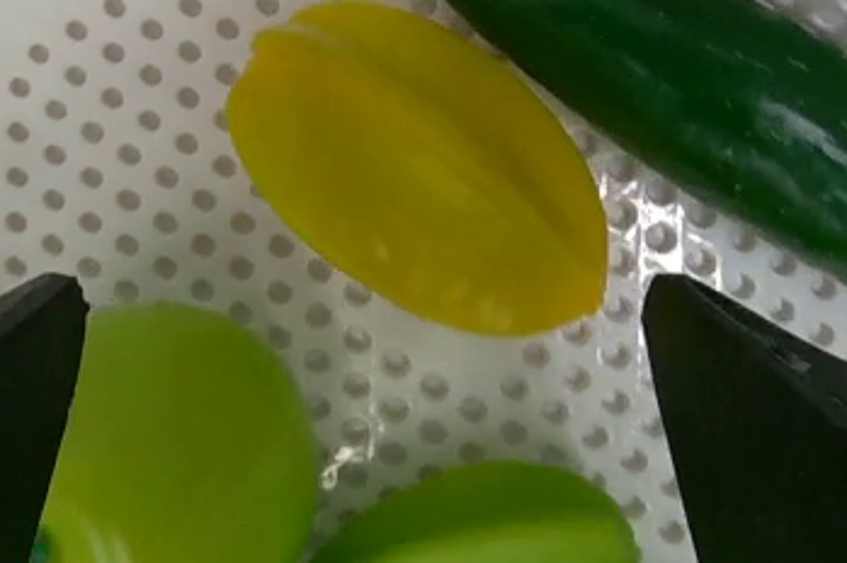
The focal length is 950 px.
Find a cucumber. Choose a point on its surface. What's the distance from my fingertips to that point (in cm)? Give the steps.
Where the fingertips would meet: pixel (361, 292), depth ≈ 14.9 cm
Cucumber: pixel (751, 107), depth ≈ 20.1 cm
Forward = object depth − fingertip depth = 20.1 − 14.9 = 5.2 cm
Right of the fingertips ≈ 8.1 cm
Down from the fingertips ≈ -3.2 cm
Straight-line distance = √(forward² + right² + down²) = √(5.2² + 8.1² + (-3.2)²) = 10.1 cm
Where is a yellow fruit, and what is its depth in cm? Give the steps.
Position in the image: (411, 171)
Edges: (251, 61), (605, 278)
Size in the image = √((605 − 251)² + (278 − 61)²) = 415 px
Physical size ≈ 9.0 cm
Distance = focal length × physical size / size in the image = 950 × 9.0 / 415 = 20.6 cm
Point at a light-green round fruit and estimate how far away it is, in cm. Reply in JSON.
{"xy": [156, 496], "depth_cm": 18.1}
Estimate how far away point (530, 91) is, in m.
0.217
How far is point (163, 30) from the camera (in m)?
0.254
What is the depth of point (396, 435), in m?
0.251
